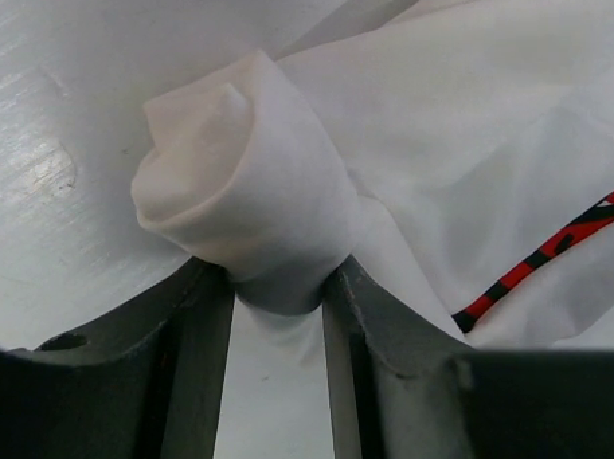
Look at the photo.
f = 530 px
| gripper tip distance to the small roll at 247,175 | 3.6 centimeters |
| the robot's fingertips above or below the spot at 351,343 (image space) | above |
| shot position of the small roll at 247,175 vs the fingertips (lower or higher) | higher |
